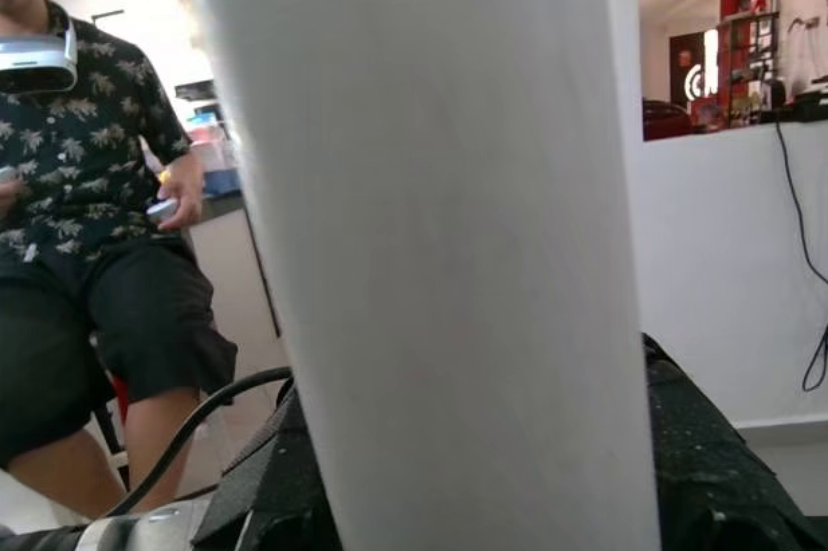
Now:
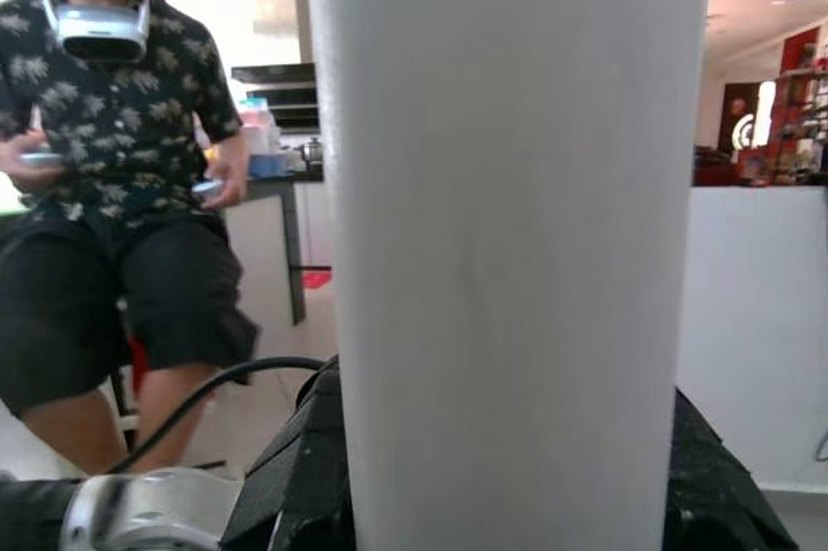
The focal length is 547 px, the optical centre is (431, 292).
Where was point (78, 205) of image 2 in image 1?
[31, 245]
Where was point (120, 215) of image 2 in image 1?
[77, 249]
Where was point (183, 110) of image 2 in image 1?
[126, 134]
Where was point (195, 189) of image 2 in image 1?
[149, 212]
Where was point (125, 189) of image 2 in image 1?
[78, 222]
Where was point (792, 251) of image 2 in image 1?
[750, 190]
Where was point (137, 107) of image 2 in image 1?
[78, 137]
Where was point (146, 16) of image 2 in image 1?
[73, 42]
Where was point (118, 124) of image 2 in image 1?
[60, 156]
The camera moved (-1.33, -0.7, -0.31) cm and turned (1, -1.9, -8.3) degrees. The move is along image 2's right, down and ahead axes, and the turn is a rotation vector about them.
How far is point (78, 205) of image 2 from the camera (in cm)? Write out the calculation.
In image 1: (31, 245)
Lens distortion: small
With the camera's turn undone = (31, 245) rotated by (-1, 1.9, 8.3) degrees = (69, 201)
Shift in x = 69 - 78 = -9 px, too small to triangulate
Estimated depth ≈ 111.4 cm
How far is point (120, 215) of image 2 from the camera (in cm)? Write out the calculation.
In image 1: (77, 249)
Lens distortion: small
With the camera's turn undone = (77, 249) rotated by (-1, 1.9, 8.3) degrees = (112, 211)
Shift in x = 112 - 120 = -8 px, too small to triangulate
Estimated depth ≈ 113.2 cm
